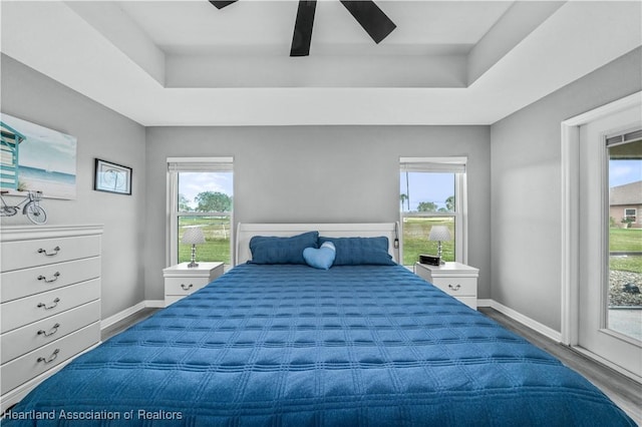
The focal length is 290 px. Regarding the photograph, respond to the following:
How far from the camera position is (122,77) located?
8.08 feet

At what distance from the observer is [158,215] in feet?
12.3

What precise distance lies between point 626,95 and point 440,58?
4.47 feet

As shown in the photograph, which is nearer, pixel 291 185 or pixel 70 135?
pixel 70 135

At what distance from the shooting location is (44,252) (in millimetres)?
1926

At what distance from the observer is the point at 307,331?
130 centimetres

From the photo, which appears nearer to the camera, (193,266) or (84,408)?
(84,408)

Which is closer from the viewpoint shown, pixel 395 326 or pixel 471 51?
pixel 395 326

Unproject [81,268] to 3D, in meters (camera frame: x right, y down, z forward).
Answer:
(-1.81, 0.41, 2.20)

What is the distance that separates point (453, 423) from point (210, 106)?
10.6ft

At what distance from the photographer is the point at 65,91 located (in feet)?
8.50

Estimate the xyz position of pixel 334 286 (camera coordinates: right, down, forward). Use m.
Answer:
(0.10, 0.53, 2.13)

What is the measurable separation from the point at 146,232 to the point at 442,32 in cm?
391

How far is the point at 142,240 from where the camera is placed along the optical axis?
372 centimetres

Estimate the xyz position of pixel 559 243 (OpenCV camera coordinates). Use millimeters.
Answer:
(2220, 276, 2711)

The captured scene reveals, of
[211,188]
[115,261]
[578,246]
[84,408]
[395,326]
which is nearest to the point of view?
[84,408]

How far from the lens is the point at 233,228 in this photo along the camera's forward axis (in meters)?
3.74

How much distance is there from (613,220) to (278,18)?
3.05 m

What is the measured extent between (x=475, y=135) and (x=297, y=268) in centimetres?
285

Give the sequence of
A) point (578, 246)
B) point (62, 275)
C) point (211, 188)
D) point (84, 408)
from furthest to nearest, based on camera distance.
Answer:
point (211, 188) > point (578, 246) > point (62, 275) > point (84, 408)

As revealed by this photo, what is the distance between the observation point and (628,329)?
2.18 meters

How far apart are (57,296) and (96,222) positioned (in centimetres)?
118

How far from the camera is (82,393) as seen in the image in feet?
2.95
